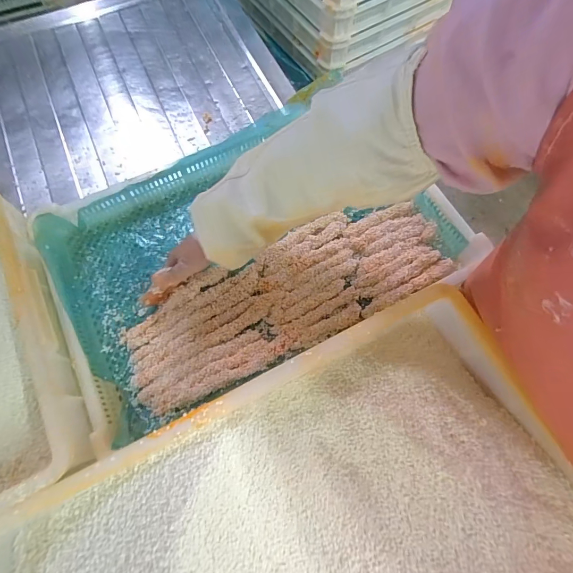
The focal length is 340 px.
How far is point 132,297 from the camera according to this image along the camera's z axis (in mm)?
526

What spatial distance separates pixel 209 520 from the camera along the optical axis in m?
0.320

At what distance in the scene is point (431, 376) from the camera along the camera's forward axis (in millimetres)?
398

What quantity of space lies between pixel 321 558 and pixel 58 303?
0.467 m

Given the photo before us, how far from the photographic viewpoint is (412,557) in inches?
13.45

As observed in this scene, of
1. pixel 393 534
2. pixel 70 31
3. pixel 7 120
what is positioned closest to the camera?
pixel 393 534

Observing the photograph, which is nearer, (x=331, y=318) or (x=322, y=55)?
(x=331, y=318)

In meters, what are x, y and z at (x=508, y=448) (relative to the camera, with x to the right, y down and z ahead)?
(0.233, 0.170, 0.360)

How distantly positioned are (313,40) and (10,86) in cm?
63.1

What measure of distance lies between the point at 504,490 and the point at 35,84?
3.359 ft

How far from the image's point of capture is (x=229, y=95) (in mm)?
680

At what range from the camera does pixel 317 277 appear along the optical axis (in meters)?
0.518

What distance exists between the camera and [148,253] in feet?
1.805

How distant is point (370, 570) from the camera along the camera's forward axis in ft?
1.116

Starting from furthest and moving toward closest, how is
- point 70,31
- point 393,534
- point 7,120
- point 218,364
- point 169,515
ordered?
point 70,31
point 7,120
point 218,364
point 393,534
point 169,515

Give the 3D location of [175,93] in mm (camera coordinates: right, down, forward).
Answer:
(-221, -385, 685)

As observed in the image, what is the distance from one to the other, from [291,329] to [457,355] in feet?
0.720

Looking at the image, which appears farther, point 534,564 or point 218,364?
point 218,364

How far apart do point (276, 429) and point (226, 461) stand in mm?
63

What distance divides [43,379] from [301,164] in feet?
1.260

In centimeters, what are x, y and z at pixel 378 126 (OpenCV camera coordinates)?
(7.1, -12.4, 26.4)

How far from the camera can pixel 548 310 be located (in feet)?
0.734

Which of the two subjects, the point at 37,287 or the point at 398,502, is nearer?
the point at 398,502
